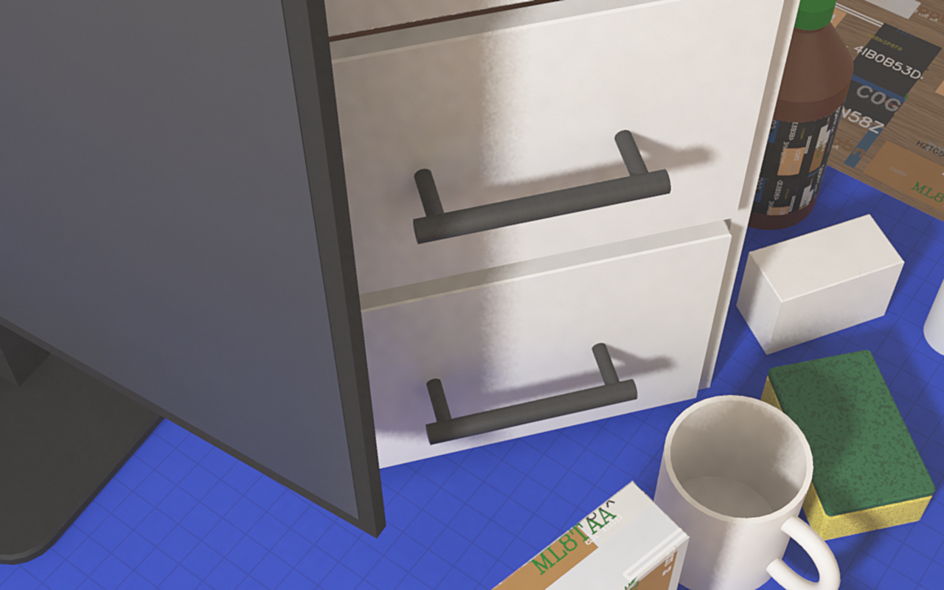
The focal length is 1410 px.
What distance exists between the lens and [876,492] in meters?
0.755

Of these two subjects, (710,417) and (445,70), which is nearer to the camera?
(445,70)

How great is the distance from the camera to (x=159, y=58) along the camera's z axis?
1.520 feet

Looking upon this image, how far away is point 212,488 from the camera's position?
2.621ft

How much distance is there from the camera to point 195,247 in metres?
0.548

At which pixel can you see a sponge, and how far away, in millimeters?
[852,445], 773 millimeters

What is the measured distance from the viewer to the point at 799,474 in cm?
72.7

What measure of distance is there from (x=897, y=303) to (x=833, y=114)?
12.8cm

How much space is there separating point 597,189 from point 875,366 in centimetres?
28.6

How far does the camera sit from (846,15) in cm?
209.7

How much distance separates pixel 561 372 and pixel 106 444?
264 mm

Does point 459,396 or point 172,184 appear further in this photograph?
point 459,396

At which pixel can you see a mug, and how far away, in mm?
(743,481), 792 mm

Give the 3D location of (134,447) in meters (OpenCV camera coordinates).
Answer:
(-0.193, 0.087, 0.808)

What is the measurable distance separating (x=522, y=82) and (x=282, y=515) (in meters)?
0.323

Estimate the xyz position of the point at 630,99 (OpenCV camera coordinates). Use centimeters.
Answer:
(6.8, -8.4, 60.3)

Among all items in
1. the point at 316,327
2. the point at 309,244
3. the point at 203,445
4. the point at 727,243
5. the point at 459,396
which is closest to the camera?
the point at 309,244

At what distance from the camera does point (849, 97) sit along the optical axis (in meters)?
1.995

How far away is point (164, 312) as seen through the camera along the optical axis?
1.998ft
